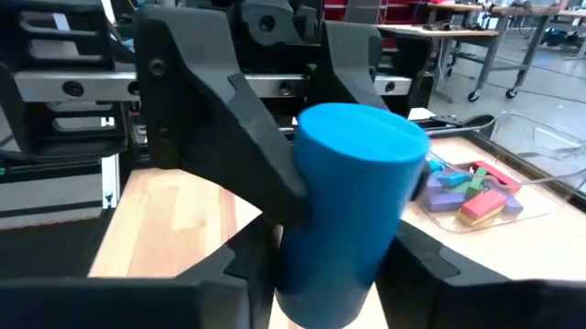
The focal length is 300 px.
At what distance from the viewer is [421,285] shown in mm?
66

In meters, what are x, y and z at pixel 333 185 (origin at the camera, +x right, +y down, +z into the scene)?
(0.008, 0.004, 0.063)

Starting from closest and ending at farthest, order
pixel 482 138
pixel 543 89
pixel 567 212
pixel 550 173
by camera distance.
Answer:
pixel 567 212 < pixel 550 173 < pixel 482 138 < pixel 543 89

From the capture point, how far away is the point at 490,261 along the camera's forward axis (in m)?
0.385

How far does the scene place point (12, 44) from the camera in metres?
0.099

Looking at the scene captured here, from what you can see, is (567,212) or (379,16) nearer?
(567,212)

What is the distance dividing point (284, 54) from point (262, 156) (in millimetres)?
78

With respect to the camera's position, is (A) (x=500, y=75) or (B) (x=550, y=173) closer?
(B) (x=550, y=173)

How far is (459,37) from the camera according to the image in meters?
3.095

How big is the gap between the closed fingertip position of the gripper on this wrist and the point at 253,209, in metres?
0.372

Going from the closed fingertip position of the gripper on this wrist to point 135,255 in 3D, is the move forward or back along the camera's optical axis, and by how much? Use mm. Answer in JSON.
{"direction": "forward", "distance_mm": 278}

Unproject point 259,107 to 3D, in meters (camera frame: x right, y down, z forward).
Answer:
(-0.010, -0.017, 0.084)

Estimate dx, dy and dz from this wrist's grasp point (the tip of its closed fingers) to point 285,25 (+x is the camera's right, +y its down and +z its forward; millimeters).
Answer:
(-15, -80, 21)

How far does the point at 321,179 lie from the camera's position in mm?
64

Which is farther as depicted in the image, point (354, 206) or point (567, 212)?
point (567, 212)

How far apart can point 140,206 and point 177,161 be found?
411 millimetres

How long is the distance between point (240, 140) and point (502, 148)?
2.299ft

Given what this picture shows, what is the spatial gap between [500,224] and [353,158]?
0.495 meters

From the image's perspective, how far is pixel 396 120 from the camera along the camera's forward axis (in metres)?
0.076

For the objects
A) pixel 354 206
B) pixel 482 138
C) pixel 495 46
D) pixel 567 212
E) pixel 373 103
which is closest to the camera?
pixel 354 206

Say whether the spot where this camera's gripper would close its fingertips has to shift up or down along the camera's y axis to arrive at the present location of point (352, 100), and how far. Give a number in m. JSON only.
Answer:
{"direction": "up", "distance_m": 0.042}

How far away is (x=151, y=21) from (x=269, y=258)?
0.257 ft

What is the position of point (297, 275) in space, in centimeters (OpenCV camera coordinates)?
(0.0, 2.9, 8.0)

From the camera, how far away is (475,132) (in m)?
0.683

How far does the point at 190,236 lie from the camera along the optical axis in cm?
41.7

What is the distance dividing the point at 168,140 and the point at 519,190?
603 millimetres

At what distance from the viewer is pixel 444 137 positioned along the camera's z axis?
2.264 feet
